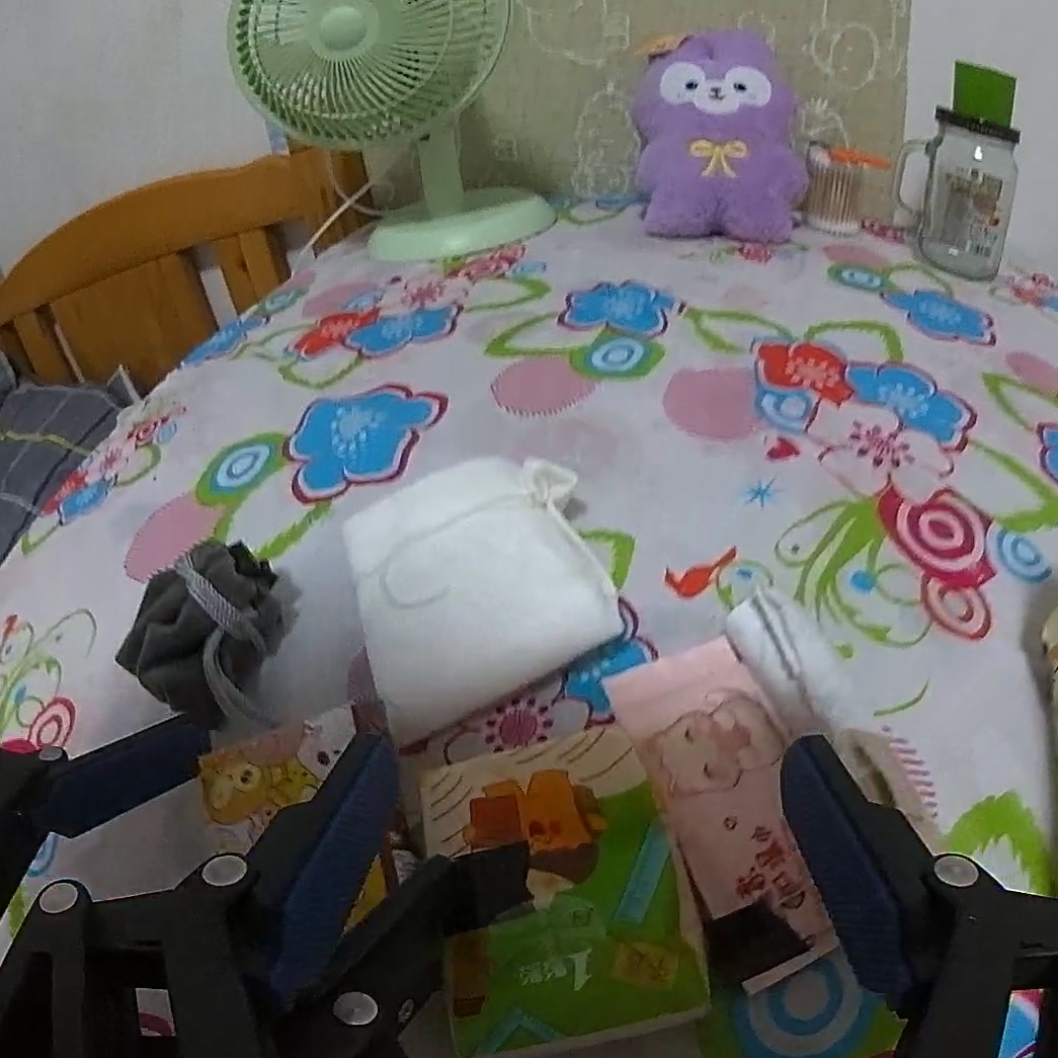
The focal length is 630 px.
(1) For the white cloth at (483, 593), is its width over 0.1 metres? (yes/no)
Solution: No.
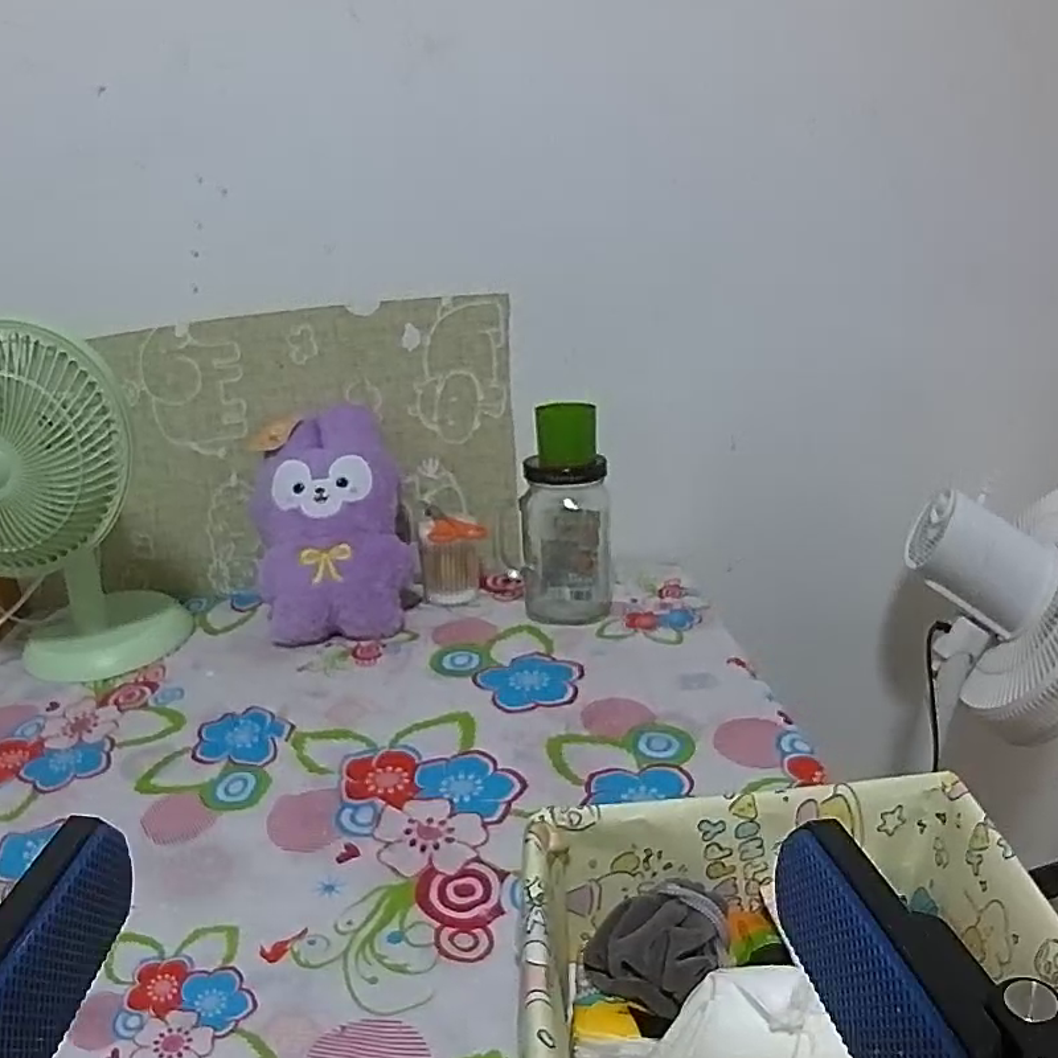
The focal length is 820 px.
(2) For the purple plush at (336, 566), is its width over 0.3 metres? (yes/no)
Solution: No.
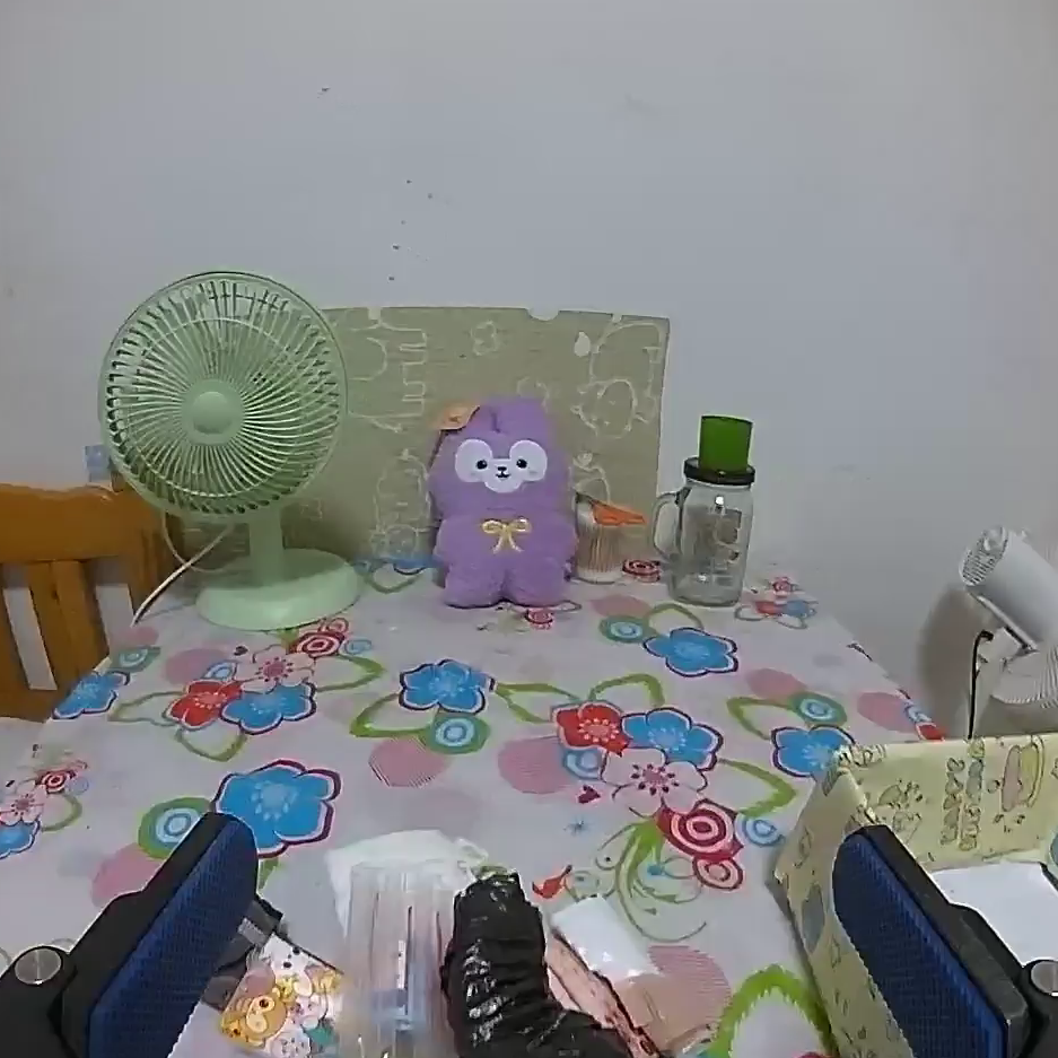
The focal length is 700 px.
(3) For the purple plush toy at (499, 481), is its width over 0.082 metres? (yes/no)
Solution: Yes.
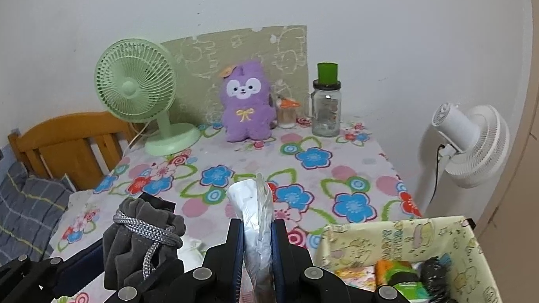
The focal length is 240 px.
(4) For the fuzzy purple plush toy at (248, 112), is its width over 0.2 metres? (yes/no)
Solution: No.
